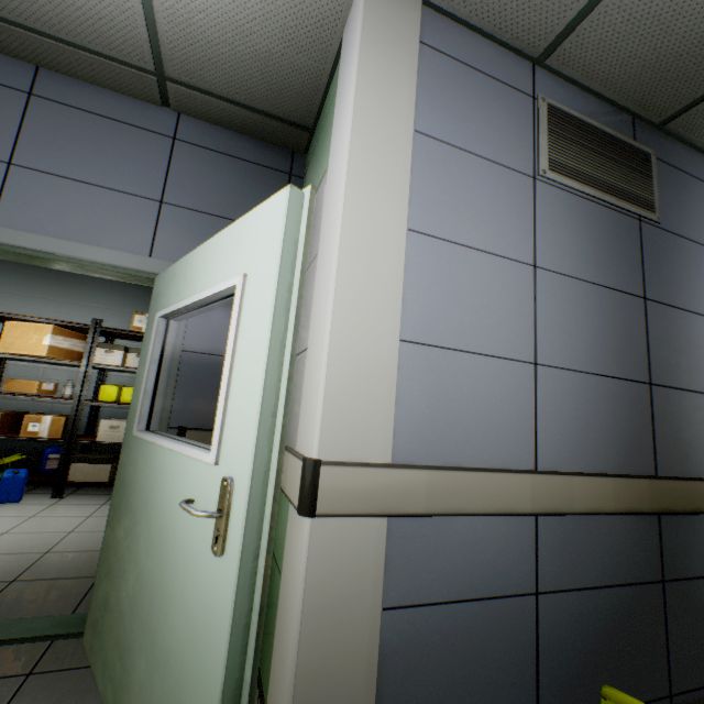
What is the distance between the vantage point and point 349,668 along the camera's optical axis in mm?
1146

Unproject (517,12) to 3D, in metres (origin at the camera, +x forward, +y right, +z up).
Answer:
(1.71, 0.80, 1.64)

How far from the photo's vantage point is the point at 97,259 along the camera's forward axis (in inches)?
85.2

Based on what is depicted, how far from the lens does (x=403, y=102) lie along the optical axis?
1551 millimetres

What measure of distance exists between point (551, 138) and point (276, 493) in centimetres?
221

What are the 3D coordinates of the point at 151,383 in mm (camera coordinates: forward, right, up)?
(1900, -1084, -169)

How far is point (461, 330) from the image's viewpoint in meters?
1.53

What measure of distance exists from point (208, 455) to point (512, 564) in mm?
1288

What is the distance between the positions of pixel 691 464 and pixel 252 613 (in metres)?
2.35

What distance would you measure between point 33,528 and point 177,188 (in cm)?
345

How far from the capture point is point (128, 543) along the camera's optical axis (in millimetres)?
1634

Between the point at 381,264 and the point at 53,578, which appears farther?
the point at 53,578

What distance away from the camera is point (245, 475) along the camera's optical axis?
104cm

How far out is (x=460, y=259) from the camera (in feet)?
5.19

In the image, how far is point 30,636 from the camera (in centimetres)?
184

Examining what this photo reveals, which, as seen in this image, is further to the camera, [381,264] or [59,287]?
[59,287]

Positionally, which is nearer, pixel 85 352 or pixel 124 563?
pixel 124 563

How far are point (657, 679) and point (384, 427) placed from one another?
6.00 ft

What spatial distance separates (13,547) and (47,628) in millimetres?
1513

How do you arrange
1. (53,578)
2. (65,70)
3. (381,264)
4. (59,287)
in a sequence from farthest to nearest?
(59,287)
(53,578)
(65,70)
(381,264)

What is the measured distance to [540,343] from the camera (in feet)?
5.50

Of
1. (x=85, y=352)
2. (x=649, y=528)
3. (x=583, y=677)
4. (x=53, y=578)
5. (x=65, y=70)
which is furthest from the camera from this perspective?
(x=85, y=352)

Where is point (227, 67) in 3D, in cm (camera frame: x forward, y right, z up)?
(212, -75, 171)
